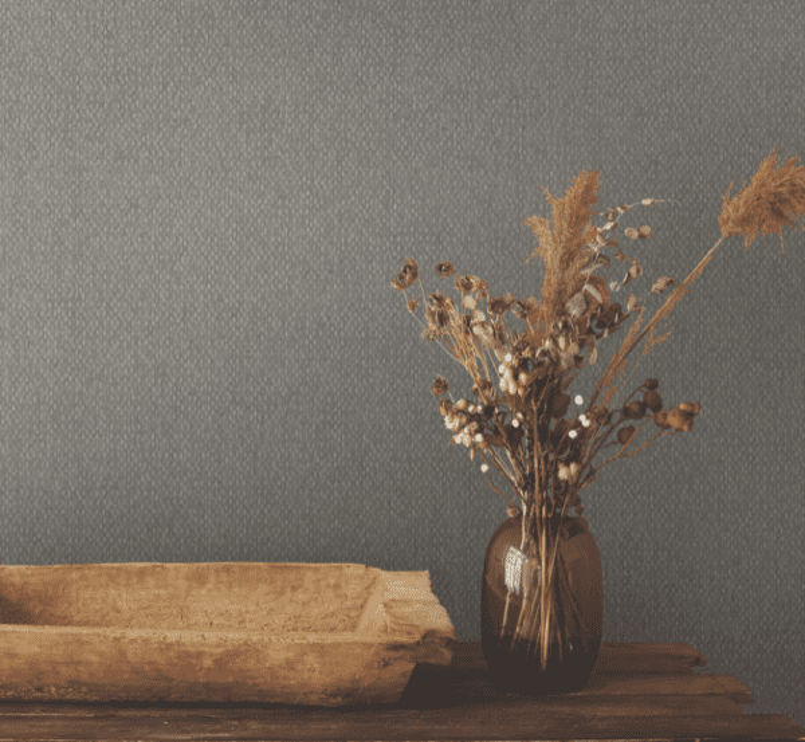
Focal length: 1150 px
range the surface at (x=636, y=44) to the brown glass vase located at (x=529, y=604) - 0.88 m
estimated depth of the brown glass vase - 1.42 m
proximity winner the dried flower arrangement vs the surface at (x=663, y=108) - the dried flower arrangement
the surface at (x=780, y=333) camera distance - 1.76 m
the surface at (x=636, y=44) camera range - 1.76 m
